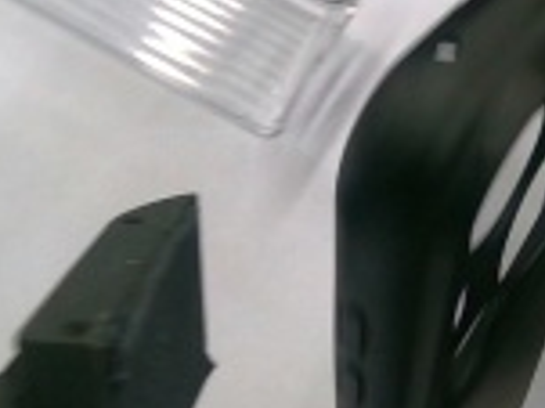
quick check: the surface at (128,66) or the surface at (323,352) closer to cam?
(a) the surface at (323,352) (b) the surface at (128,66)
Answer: a
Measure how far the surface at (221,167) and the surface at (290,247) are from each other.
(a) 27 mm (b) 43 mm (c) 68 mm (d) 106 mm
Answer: b
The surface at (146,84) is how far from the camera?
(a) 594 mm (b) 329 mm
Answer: b
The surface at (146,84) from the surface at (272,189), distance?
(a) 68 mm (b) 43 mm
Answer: a
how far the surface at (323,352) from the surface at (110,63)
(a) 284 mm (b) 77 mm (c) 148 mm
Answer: c
